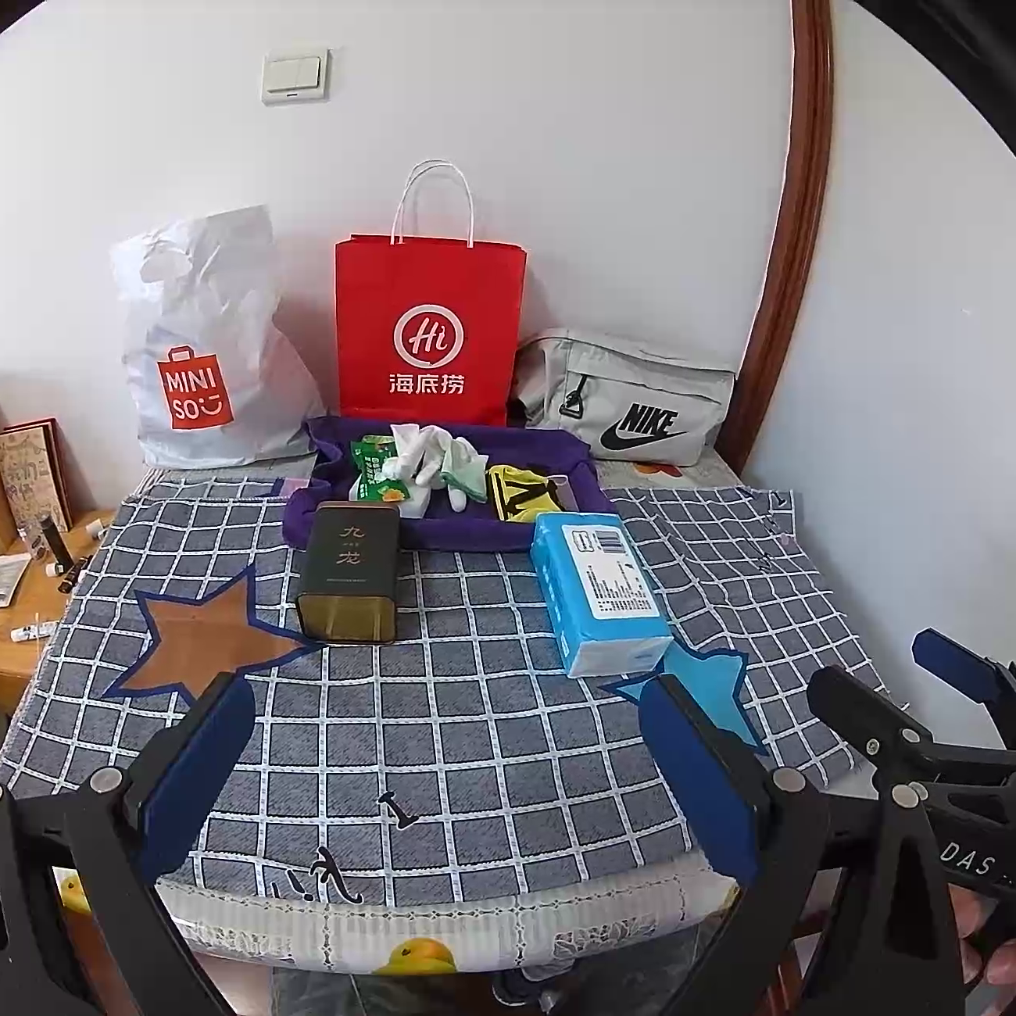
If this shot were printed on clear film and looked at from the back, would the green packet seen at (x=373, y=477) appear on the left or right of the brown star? Left.
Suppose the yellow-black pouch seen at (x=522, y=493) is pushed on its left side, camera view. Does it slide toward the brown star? No.
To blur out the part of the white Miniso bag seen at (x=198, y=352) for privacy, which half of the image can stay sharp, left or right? Right.
